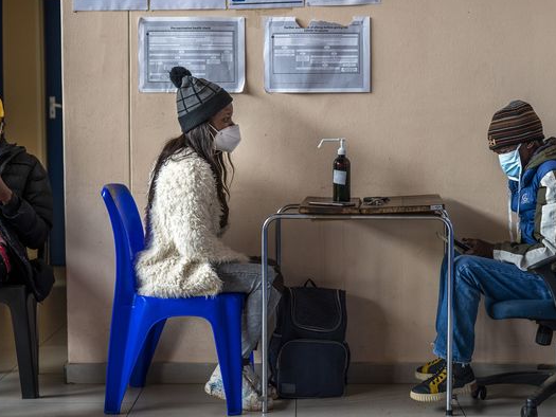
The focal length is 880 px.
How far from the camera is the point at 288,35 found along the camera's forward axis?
3.32m

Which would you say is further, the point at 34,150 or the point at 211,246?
the point at 34,150

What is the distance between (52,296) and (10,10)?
2421 millimetres

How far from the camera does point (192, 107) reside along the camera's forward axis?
10.0 feet

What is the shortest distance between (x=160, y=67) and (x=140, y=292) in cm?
90

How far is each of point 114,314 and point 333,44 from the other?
4.20 feet

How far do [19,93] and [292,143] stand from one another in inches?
149

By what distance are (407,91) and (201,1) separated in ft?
2.80

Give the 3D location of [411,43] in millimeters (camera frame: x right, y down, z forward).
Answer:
(504, -622, 3315)

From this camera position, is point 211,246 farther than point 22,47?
No

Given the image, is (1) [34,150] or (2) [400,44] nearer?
(2) [400,44]

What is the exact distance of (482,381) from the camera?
3.09 meters

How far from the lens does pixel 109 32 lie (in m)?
3.35

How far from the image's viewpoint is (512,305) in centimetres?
288

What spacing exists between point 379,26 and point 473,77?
404mm

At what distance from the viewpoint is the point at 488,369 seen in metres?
3.41

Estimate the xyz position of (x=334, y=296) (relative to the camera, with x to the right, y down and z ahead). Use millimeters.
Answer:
(207, 325, 3247)

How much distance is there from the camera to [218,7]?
10.9 ft

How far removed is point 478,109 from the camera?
3321 mm

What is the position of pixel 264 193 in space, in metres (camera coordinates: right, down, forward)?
(-0.05, -0.06, 3.40)

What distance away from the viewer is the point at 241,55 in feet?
10.9
